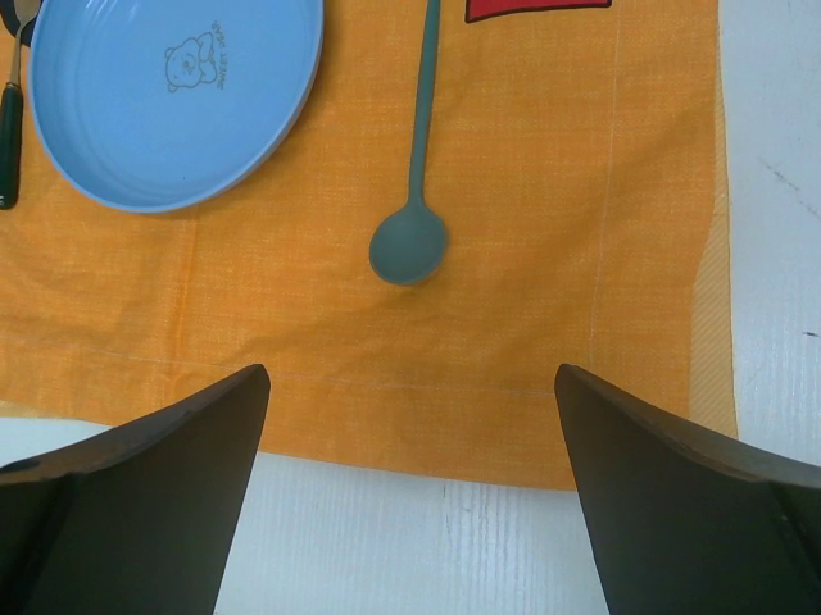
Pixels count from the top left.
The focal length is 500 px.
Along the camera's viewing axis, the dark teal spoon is 10 inches out.
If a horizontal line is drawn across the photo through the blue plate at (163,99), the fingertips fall below it.
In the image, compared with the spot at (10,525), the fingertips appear higher.
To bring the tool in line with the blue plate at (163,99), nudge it left.
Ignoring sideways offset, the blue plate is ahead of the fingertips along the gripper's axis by 9 inches.
